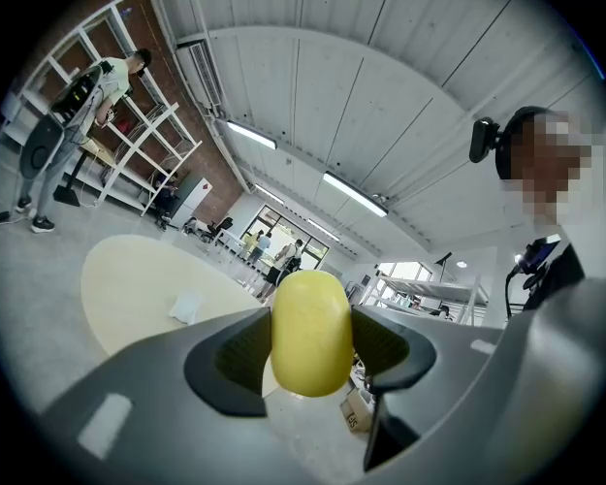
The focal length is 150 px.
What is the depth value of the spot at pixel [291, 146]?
2.52 m.

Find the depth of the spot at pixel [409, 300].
1.96 m.

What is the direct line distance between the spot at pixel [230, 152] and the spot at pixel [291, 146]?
3.08 m.

